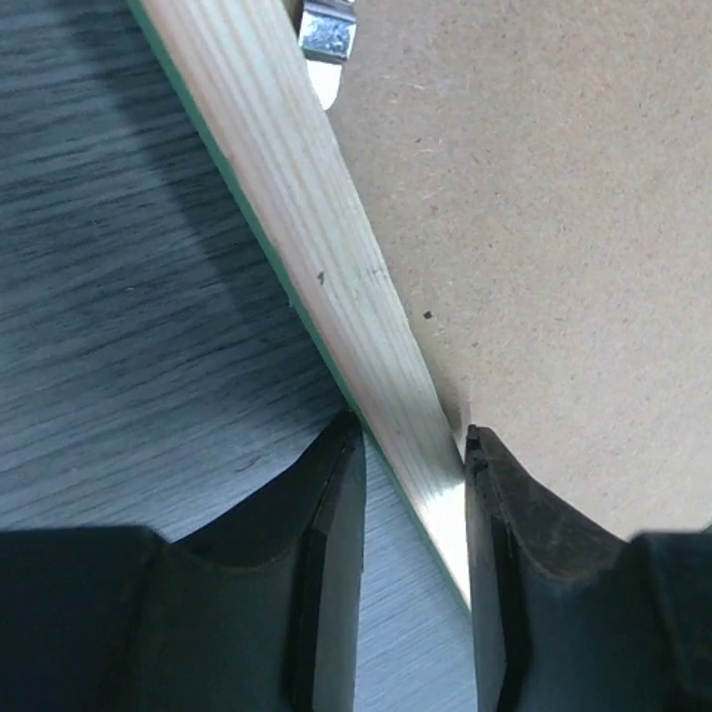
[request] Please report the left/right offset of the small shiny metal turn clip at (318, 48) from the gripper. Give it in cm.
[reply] Best guess: 1.4 cm left.
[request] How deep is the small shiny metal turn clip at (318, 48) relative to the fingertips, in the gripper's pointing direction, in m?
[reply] Roughly 0.019 m ahead of the tips.
